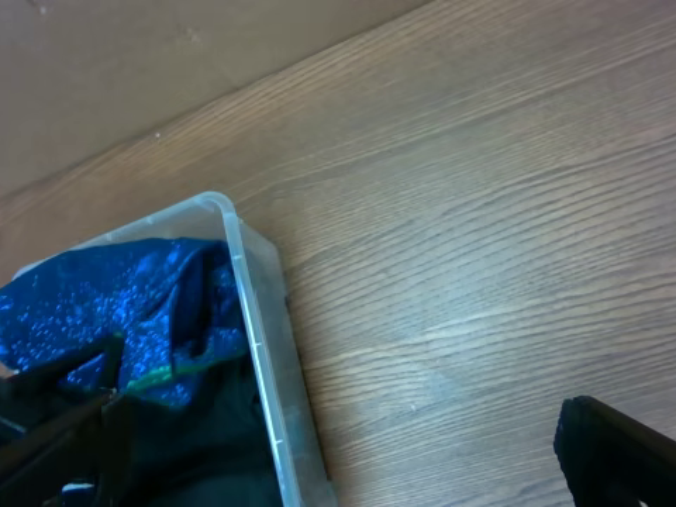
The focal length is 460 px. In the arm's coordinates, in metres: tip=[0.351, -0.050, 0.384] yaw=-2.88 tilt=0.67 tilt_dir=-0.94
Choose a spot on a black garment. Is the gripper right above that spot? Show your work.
Black garment: pixel (203, 464)
Going straight down, the gripper lands at: (453, 357)
Offset right in the picture ≈ -0.217 m
Offset up in the picture ≈ -0.094 m
Picture right, in the arm's axes = (cos(yaw), sin(yaw)) = (cos(-2.88), sin(-2.88)) = (-0.966, -0.259)
Picture up, in the arm's axes = (-sin(yaw), cos(yaw)) = (0.259, -0.966)
Move = offset right × picture right + offset up × picture up = -0.217 × (-0.966, -0.259) + (-0.094) × (0.259, -0.966) = (0.185, 0.147) m
Target = tip + move = (0.351, -0.050) + (0.185, 0.147) = (0.536, 0.097) m
Distance to move = √(0.185² + 0.147²) = 0.236 m
Lined up (within 0.02 m)? 0.236 ≥ 0.02, so no
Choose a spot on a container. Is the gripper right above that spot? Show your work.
Container: pixel (203, 218)
Going straight down, the gripper lands at: (453, 357)
Offset right in the picture ≈ -0.230 m
Offset up in the picture ≈ 0.133 m
Picture right, in the arm's axes = (cos(yaw), sin(yaw)) = (cos(-2.88), sin(-2.88)) = (-0.966, -0.259)
Picture up, in the arm's axes = (-sin(yaw), cos(yaw)) = (0.259, -0.966)
Move = offset right × picture right + offset up × picture up = -0.230 × (-0.966, -0.259) + 0.133 × (0.259, -0.966) = (0.257, -0.069) m
Target = tip + move = (0.351, -0.050) + (0.257, -0.069) = (0.608, -0.119) m
Distance to move = √(0.257² + (-0.069)²) = 0.266 m
Lined up (within 0.02 m)? 0.266 ≥ 0.02, so no
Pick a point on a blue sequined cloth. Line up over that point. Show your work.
Blue sequined cloth: pixel (144, 290)
Going straight down, the gripper lands at: (453, 357)
Offset right in the picture ≈ -0.265 m
Offset up in the picture ≈ 0.059 m
Picture right, in the arm's axes = (cos(yaw), sin(yaw)) = (cos(-2.88), sin(-2.88)) = (-0.966, -0.259)
Picture up, in the arm's axes = (-sin(yaw), cos(yaw)) = (0.259, -0.966)
Move = offset right × picture right + offset up × picture up = -0.265 × (-0.966, -0.259) + 0.059 × (0.259, -0.966) = (0.271, 0.012) m
Target = tip + move = (0.351, -0.050) + (0.271, 0.012) = (0.622, -0.038) m
Distance to move = √(0.271² + 0.012²) = 0.271 m
Lined up to begin with (within 0.02 m)? 0.271 ≥ 0.02, so no
